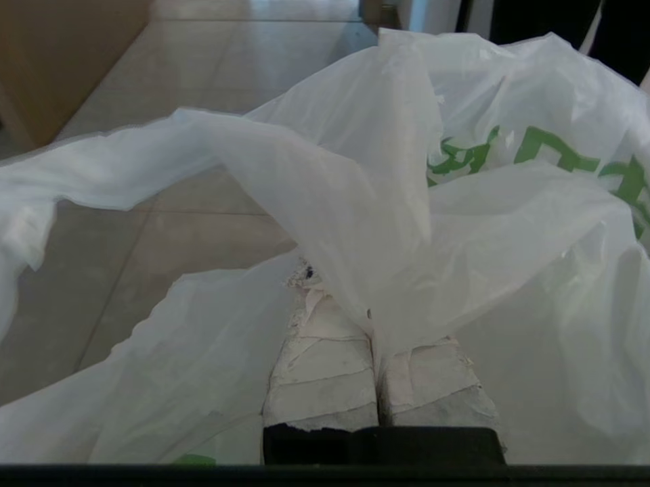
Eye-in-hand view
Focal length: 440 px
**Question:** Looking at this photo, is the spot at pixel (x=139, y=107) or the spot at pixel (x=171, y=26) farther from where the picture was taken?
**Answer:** My answer is the spot at pixel (x=171, y=26).

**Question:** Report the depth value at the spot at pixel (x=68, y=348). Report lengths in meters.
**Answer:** It's roughly 0.83 meters from the lens.

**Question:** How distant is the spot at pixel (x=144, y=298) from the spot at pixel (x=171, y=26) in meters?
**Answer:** Looks like 1.49 meters.

